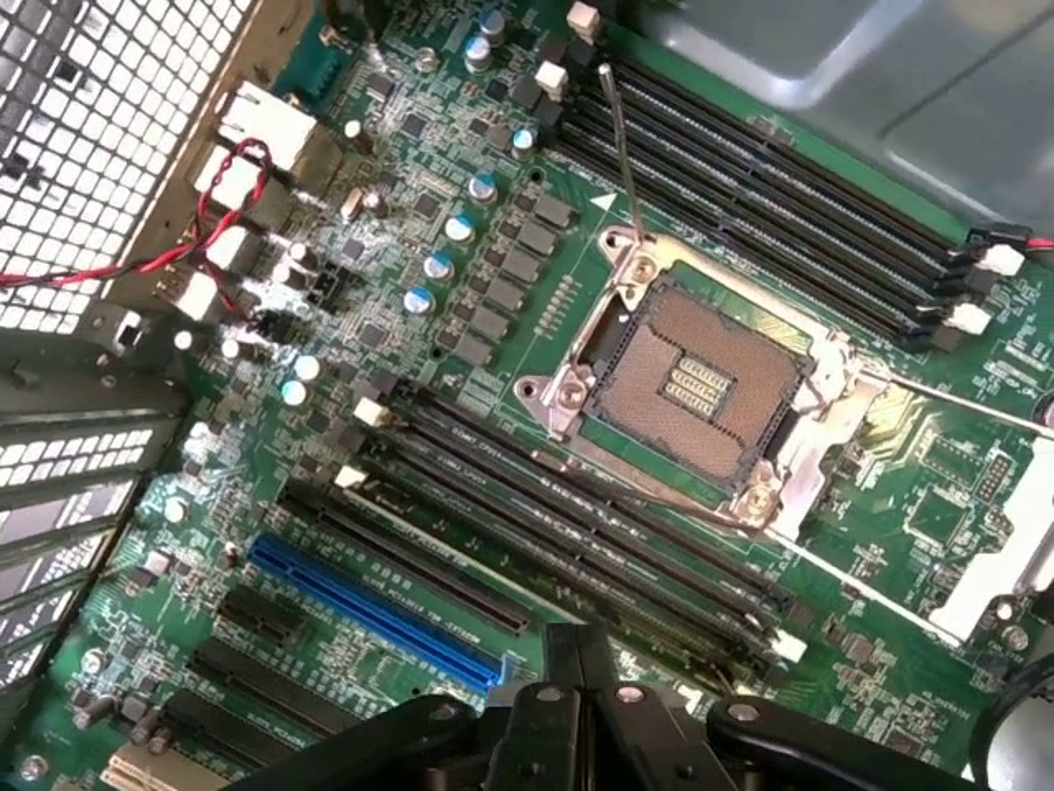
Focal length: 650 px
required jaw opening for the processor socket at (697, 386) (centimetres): 5.8
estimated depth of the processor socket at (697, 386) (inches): 8.4
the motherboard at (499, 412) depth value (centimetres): 21.4
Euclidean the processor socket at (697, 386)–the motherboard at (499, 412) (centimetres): 6.6
